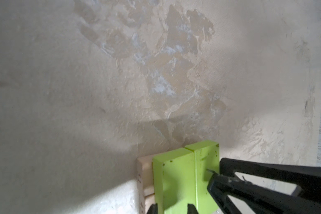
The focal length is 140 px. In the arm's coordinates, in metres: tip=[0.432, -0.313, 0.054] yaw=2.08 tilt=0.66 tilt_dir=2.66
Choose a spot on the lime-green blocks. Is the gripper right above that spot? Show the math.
Lime-green blocks: at (175, 183)
Going straight down, the gripper lands at: (166, 195)
Error right in the picture ≈ 0.007 m
Error up in the picture ≈ 0.006 m
Picture right, in the arm's axes = (cos(yaw), sin(yaw)) = (cos(2.08), sin(2.08)) = (-0.487, 0.873)
Picture up, in the arm's axes = (-sin(yaw), cos(yaw)) = (-0.873, -0.487)
Move = error right × picture right + error up × picture up = 0.007 × (-0.487, 0.873) + 0.006 × (-0.873, -0.487) = (-0.009, 0.003) m
Target = tip + move = (0.432, -0.313) + (-0.009, 0.003) = (0.423, -0.310) m
Length of the move = √((-0.009)² + 0.003²) = 0.009 m
Lined up (within 0.02 m)? 0.009 < 0.02, so yes
